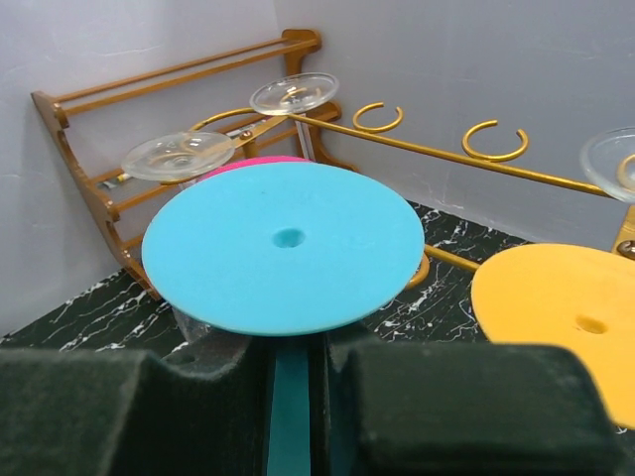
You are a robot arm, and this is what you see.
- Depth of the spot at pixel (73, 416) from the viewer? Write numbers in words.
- three centimetres
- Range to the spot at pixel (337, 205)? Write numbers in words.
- twelve centimetres
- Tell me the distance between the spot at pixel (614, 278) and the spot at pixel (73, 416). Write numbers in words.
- sixteen centimetres
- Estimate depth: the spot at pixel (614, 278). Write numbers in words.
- thirteen centimetres
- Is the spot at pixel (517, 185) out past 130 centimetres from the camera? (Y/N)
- N
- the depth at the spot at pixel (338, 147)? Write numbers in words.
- eighty-seven centimetres
